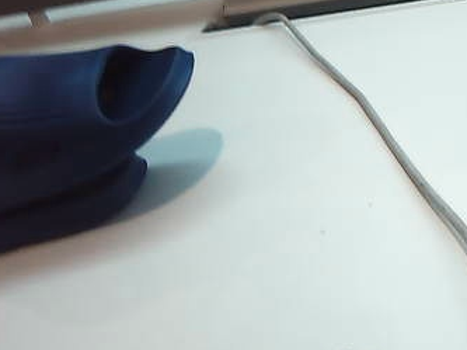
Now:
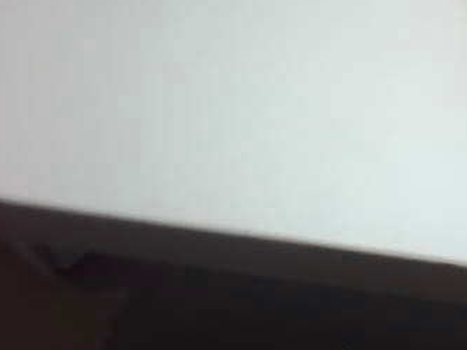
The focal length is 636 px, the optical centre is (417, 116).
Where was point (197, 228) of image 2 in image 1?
out of view
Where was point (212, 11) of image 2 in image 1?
[271, 323]
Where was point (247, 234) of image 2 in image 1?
out of view
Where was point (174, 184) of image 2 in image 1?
out of view
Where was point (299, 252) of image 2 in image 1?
out of view
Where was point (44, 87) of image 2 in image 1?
out of view
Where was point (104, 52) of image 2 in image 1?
out of view
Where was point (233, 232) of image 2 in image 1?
out of view
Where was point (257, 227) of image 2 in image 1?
out of view
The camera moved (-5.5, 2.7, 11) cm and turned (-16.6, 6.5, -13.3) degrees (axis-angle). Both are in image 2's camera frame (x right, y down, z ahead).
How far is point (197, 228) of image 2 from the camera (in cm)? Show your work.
Match in image 1: out of view, so can't triangulate
Estimated depth ≈ 19.6 cm
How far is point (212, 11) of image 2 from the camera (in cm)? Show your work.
Match in image 1: (271, 323)
Lens distortion: small
With the camera's turn undone = (271, 323) rotated by (16.6, -6.5, 13.3) degrees = (178, 90)
Shift in y = 90 - 11 = 79 px
Pixels from centre = 90 - 116 = -26 px
Depth = (focal length × move down - pixels from centre × move ahead) / shift = (636 × 2.7 - (-26) × 11) / 79 = (1717.2 - (-286)) / 79 = 2003.2 / 79 = 25.4 cm
